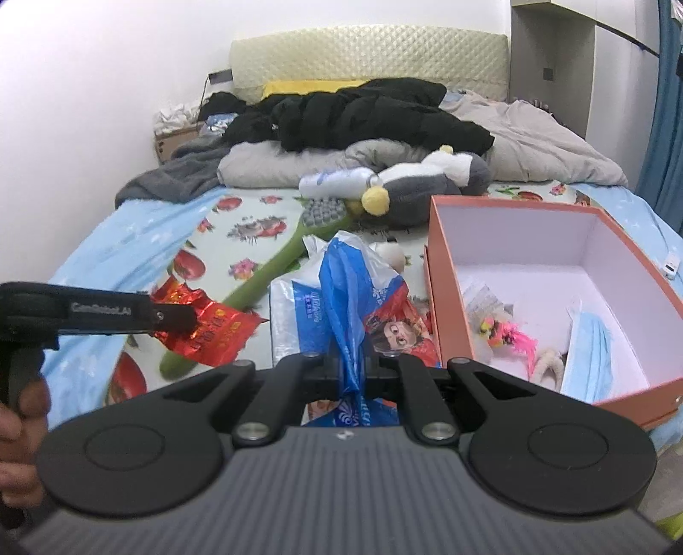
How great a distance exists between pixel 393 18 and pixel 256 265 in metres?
1.945

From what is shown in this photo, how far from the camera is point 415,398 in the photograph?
0.070 meters

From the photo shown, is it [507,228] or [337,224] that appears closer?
[507,228]

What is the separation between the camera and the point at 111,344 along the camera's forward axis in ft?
1.219

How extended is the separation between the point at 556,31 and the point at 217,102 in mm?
2384

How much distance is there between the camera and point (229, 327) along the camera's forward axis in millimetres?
216

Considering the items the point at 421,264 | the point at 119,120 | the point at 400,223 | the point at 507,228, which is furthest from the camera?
the point at 119,120

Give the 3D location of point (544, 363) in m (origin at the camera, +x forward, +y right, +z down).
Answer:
(0.305, 0.230, 0.115)

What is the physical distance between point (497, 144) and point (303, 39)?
155.3cm

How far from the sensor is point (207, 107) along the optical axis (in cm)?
167.2

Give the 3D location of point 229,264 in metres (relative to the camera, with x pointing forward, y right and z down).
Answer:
(0.539, -0.209, 0.000)

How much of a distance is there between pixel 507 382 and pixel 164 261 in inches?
24.33

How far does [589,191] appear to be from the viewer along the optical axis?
0.725 m

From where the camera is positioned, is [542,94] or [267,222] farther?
[542,94]

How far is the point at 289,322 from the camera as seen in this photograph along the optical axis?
0.163 metres

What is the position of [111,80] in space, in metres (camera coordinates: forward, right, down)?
(1.142, -1.275, -0.996)

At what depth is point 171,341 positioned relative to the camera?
0.642 feet

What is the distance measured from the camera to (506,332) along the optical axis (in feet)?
1.095

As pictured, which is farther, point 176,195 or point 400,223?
point 176,195

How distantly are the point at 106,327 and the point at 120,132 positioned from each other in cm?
182.5

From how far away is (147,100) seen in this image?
1.451m

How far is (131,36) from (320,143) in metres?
1.562

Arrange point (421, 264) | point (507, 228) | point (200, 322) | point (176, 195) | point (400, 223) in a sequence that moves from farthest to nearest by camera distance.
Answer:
point (176, 195), point (400, 223), point (421, 264), point (507, 228), point (200, 322)
